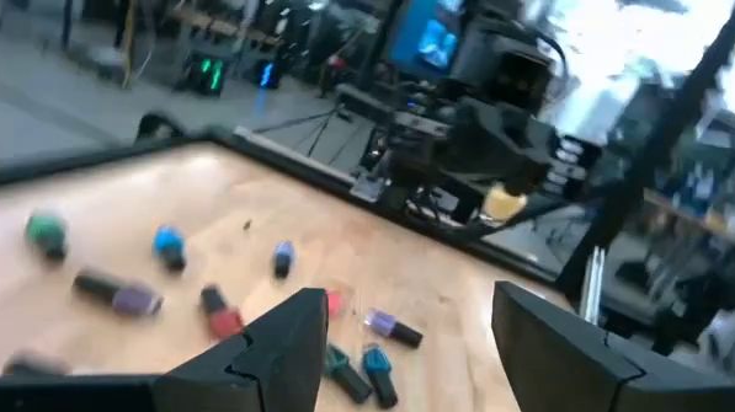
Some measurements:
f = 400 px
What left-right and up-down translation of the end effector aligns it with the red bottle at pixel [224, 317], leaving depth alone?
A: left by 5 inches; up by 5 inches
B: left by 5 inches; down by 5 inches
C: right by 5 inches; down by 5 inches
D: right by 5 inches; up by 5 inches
B
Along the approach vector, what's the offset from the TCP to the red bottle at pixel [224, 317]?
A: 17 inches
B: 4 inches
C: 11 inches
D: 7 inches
D
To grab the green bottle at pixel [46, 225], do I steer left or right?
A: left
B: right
A
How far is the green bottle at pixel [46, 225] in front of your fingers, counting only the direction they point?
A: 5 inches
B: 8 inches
B
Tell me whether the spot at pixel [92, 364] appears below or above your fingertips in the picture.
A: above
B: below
B
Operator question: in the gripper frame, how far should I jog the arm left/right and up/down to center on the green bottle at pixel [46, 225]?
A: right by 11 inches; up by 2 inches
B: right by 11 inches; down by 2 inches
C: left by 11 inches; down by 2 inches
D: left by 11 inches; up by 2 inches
C
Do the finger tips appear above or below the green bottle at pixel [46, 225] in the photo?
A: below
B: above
A
